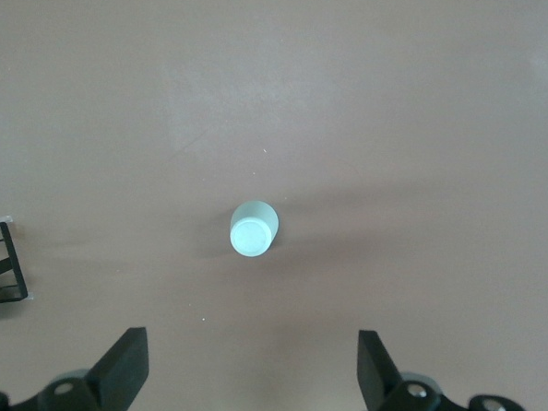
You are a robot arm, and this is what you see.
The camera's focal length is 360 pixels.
(1) Tell me by how much the point at <192, 56> is farther from the camera than the point at <113, 363>. Tell me briefly.
Solution: 40.5 cm.
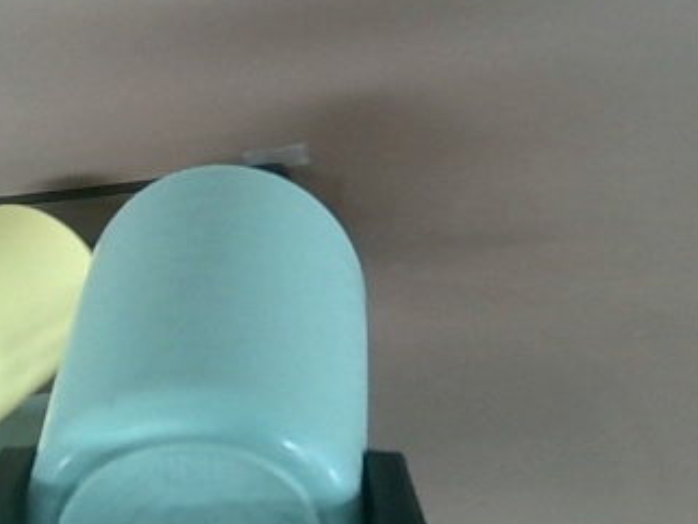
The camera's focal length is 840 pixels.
(2) Tell me by how much the point at <257, 211> is farther from the camera than the point at <394, 470>. Tell me briefly.
Solution: 3.6 cm.
